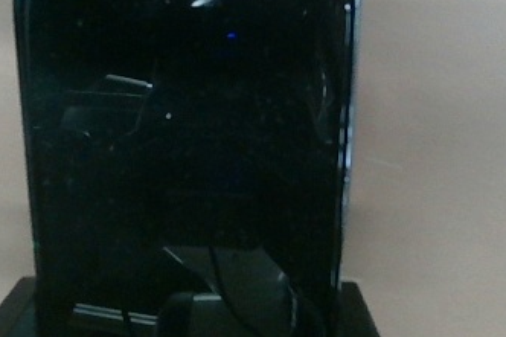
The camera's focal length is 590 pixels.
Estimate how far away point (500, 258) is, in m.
0.198
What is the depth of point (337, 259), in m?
0.130
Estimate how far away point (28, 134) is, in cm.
12.7
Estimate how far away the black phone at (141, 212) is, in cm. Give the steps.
True span ~ 6.9 cm
Opposite edges: (32, 212), (343, 212)
Apparent span = 343 - 32 = 311 px
Distance = focal length * true span / apparent span = 590 * 6.9 / 311 = 13.1 cm
